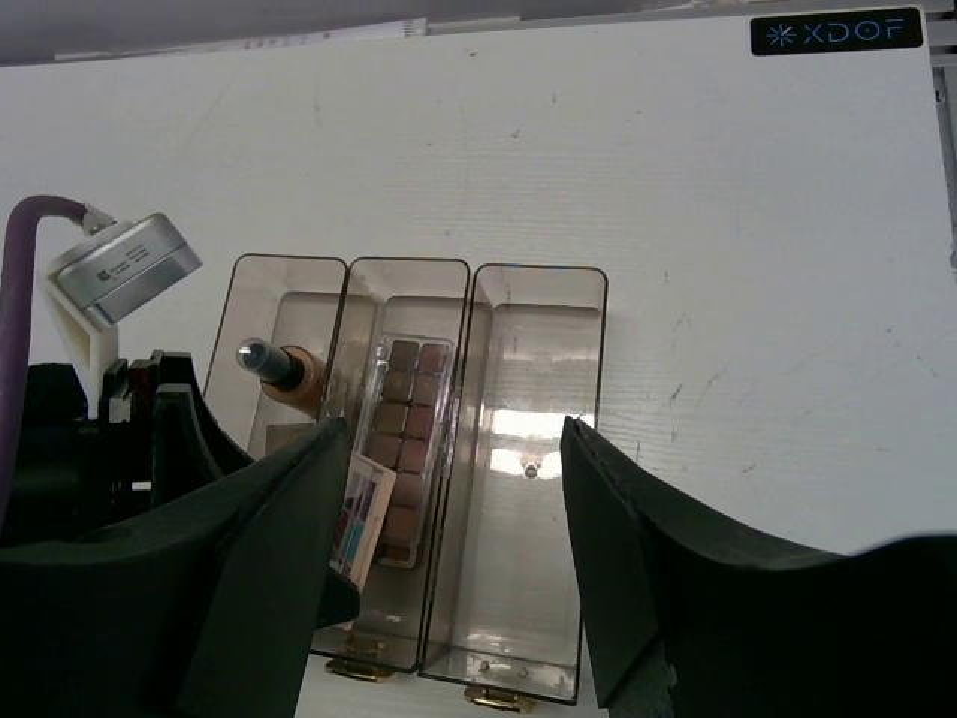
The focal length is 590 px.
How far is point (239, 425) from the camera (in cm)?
41.0
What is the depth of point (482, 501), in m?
0.368
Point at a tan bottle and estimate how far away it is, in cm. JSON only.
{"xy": [290, 374], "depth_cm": 34.4}
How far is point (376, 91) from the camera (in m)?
0.471
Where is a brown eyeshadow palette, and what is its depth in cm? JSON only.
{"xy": [413, 377], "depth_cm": 37.2}
